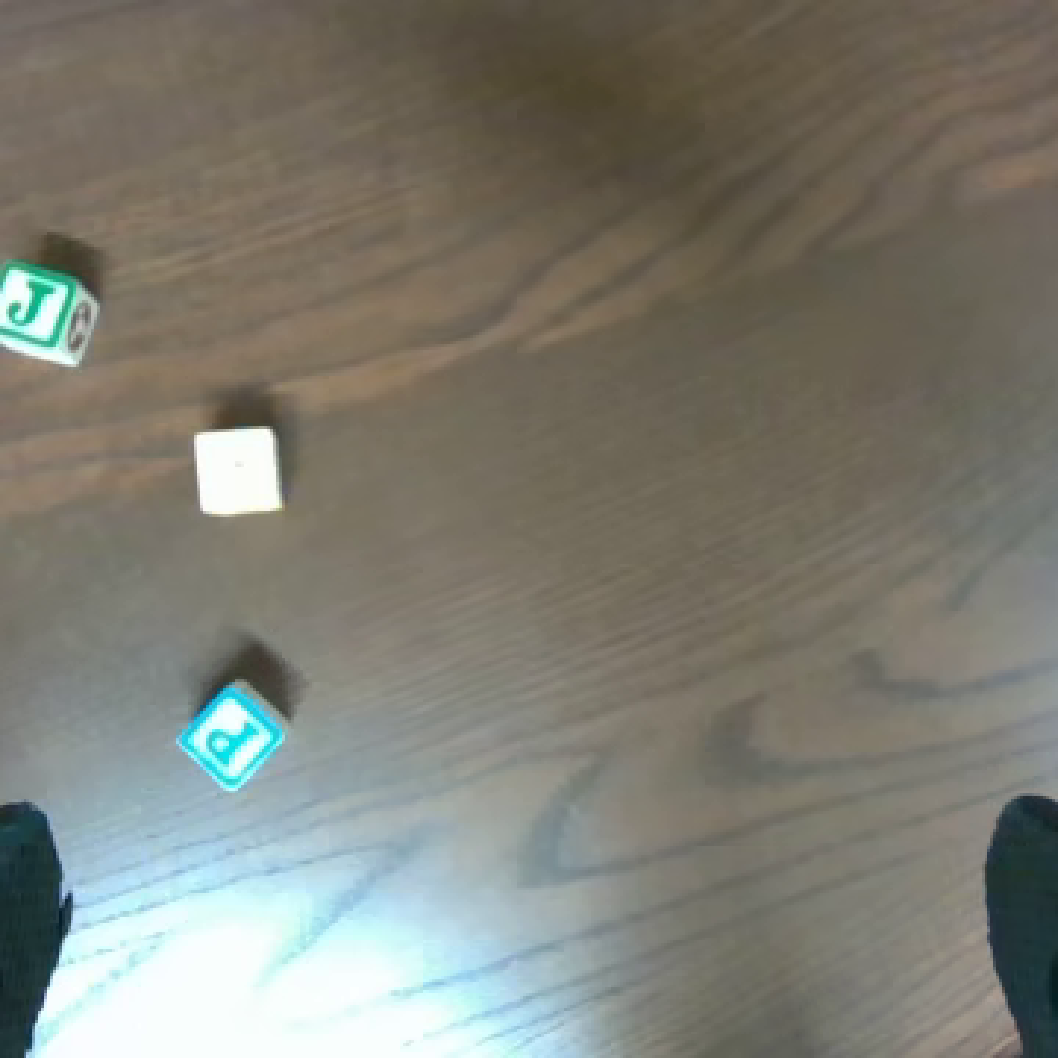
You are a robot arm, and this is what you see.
- Depth estimate for the cube located at x=233, y=736, please. (Unit: cm)
= 36.8
- Could a parallel gripper set to 7 cm close around the cube located at x=233, y=736?
= Yes.
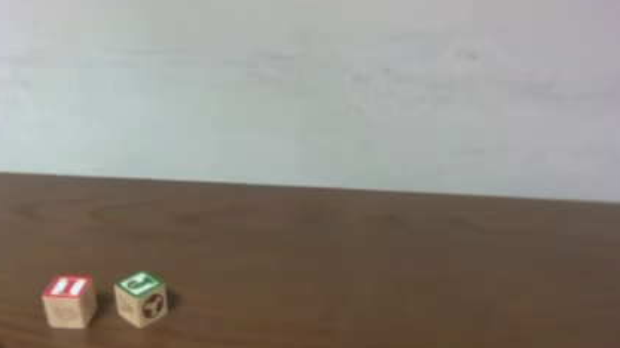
- Depth estimate for the red-and-white block located at x=70, y=301, please. (Unit: cm)
= 36.8
- Could a parallel gripper set to 6 cm close around the red-and-white block located at x=70, y=301?
= Yes.
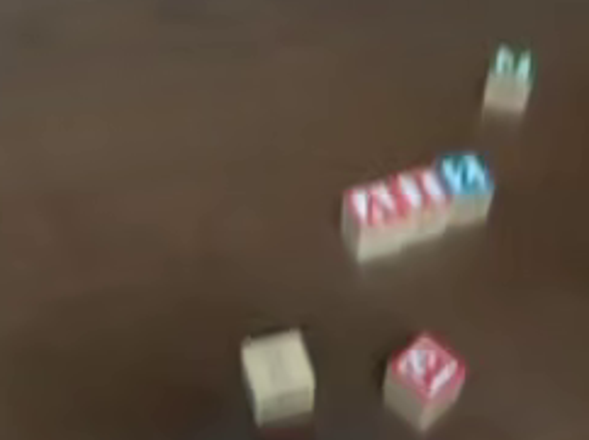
- Depth estimate for the block located at x=422, y=382, please. (Unit: cm)
= 38.5
- Could a parallel gripper set to 7 cm close around the block located at x=422, y=382?
= Yes.
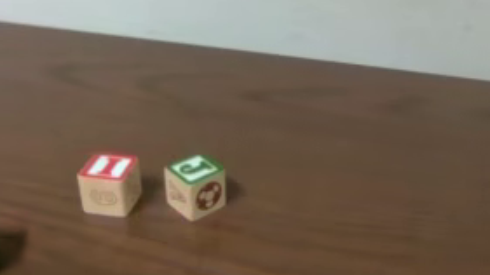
- Depth estimate for the cube located at x=197, y=174, please. (Unit: cm)
= 37.3
